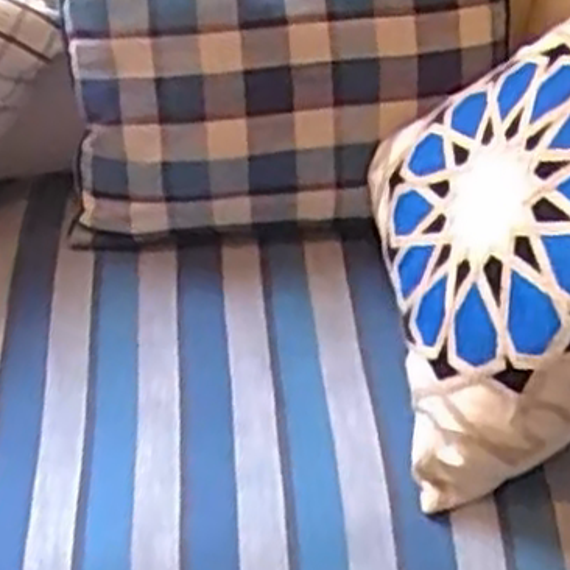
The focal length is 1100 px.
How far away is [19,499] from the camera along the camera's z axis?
1.120 metres

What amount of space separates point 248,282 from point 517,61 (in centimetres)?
38.1

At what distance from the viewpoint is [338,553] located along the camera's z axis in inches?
40.21

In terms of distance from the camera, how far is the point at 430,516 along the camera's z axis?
39.85 inches

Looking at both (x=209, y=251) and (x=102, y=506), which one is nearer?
(x=102, y=506)

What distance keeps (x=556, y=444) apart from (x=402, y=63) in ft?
1.423

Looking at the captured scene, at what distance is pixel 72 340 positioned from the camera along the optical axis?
124.9cm

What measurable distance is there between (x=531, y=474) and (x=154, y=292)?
1.525 feet

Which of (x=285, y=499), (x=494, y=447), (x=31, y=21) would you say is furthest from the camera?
(x=31, y=21)

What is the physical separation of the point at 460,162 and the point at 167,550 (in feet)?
1.480

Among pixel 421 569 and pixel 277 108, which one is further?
pixel 277 108

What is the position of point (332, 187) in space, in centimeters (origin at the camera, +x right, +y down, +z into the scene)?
(5.2, -10.6, 120.4)

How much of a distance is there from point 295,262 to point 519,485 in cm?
38.5

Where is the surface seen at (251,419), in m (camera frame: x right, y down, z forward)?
(-0.032, 0.132, 1.122)

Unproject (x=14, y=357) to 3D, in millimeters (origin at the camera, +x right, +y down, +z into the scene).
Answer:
(-284, 74, 1223)

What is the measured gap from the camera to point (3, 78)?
1184 mm

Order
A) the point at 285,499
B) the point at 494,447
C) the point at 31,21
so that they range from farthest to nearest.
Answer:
the point at 31,21
the point at 285,499
the point at 494,447

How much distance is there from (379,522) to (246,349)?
0.808ft

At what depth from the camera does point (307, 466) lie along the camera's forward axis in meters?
1.093

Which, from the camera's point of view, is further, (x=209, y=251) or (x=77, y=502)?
(x=209, y=251)

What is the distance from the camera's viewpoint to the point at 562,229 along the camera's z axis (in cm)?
91.1

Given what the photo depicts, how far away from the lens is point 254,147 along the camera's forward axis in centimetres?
117.6

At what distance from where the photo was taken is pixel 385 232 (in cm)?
117.4
